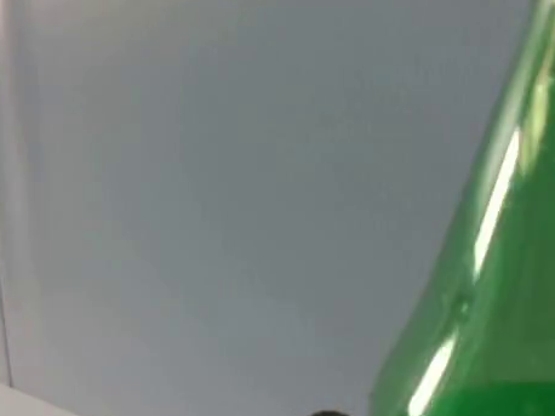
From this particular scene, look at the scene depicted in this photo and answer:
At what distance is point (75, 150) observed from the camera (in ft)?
1.40

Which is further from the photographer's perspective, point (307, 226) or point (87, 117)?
point (87, 117)

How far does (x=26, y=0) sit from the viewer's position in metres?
0.43

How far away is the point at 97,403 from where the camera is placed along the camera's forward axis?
46.1 cm

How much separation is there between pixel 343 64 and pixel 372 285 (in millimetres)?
92

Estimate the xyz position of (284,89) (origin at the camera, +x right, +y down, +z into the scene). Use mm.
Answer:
(3, -51, 323)

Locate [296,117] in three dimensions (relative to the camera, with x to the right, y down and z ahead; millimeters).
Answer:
(8, -39, 321)

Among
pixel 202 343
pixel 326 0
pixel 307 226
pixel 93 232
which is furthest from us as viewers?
pixel 93 232

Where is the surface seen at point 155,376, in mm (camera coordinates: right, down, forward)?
(-70, 96, 418)

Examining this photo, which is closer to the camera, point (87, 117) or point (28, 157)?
point (87, 117)

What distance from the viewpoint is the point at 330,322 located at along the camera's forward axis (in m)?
0.33

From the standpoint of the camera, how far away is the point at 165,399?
416 mm

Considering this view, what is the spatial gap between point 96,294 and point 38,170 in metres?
0.08

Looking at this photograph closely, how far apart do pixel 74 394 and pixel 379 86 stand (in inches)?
11.92

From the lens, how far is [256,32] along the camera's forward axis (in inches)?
12.92

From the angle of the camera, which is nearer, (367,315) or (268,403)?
(367,315)

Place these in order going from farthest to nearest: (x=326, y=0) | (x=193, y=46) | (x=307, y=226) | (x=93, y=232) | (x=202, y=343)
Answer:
(x=93, y=232), (x=202, y=343), (x=193, y=46), (x=307, y=226), (x=326, y=0)

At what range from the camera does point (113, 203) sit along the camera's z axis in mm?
414

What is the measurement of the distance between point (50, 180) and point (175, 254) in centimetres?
10.9

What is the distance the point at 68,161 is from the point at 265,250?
15.1 cm

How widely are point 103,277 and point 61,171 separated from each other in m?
0.07

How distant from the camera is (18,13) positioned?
17.19 inches

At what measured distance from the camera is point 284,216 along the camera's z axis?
335 mm
